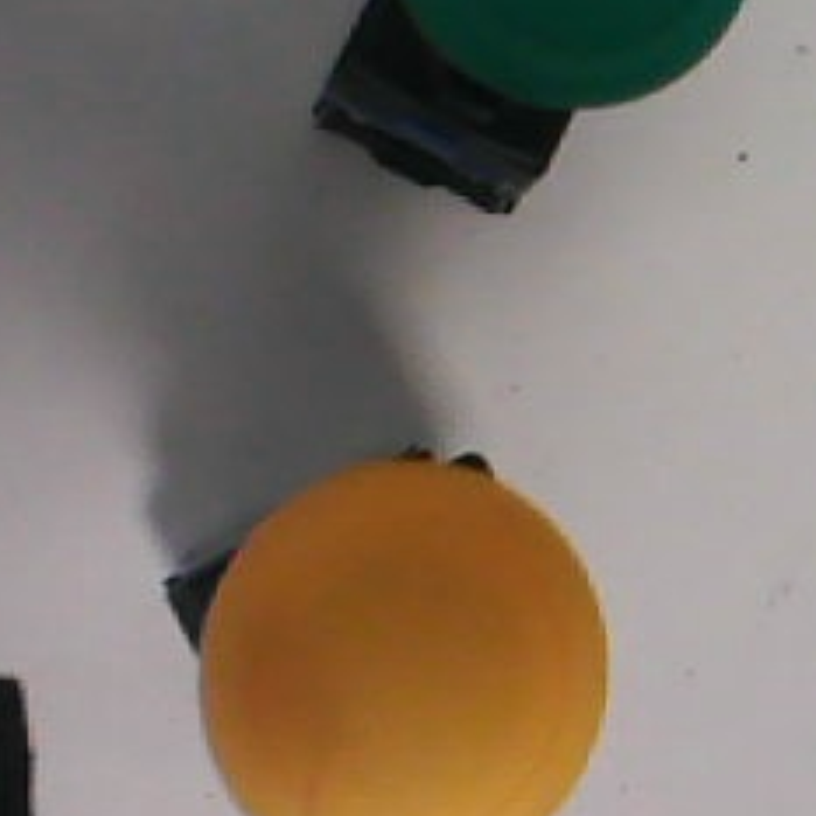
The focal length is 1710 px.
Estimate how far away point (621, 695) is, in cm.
24.5
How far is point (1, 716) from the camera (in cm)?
11.0
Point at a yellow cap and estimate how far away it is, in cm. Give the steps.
Location: (404, 628)
Endpoints: (204, 672), (604, 672)
Size in pixels = 604 - 204 = 400 px
True size ≈ 3.9 cm
Distance from the camera = focal length × true size / size in pixels = 1710 × 3.9 / 400 = 16.7 cm
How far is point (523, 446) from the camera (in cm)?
24.5
